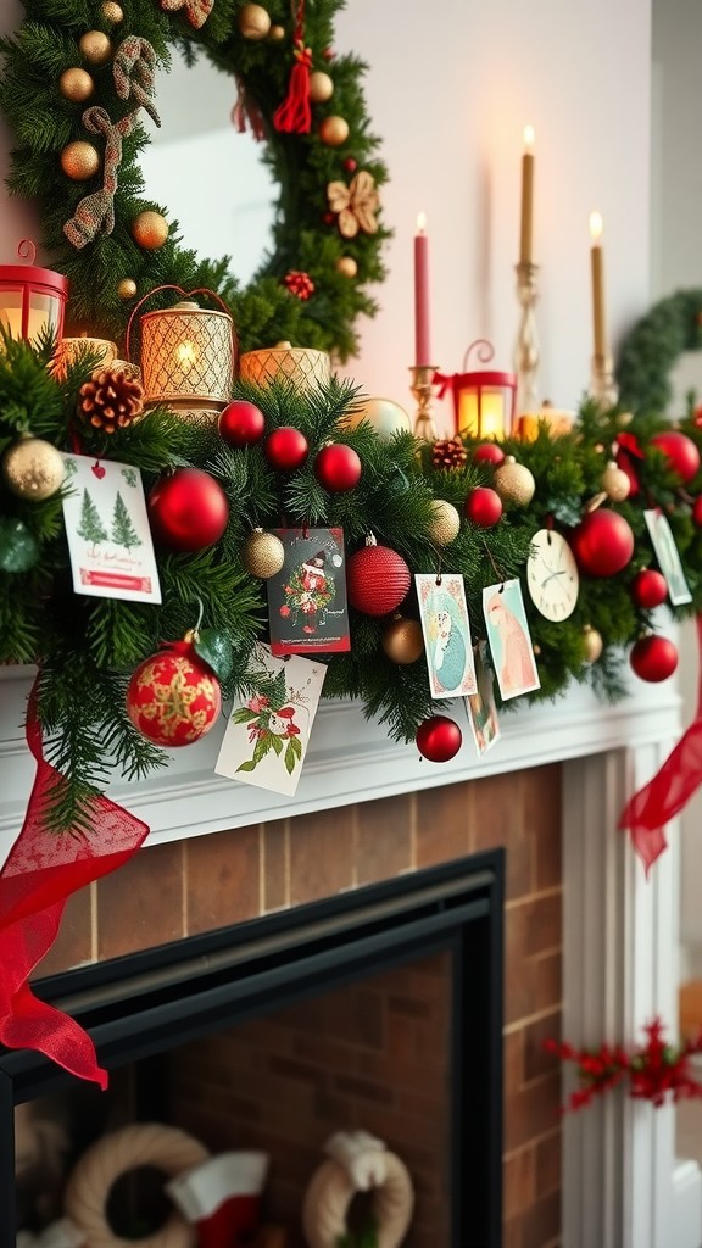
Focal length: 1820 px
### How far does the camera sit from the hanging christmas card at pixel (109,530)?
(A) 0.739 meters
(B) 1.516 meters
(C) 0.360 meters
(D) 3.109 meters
B

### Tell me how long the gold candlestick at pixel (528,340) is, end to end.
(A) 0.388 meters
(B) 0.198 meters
B

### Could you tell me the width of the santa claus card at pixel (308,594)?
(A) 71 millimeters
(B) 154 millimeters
A

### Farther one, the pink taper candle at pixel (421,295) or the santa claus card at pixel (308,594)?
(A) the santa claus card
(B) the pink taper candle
B

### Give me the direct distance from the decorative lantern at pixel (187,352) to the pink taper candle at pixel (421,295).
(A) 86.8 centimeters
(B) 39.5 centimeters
B

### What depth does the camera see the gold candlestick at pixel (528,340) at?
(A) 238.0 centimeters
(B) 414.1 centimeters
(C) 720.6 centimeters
A

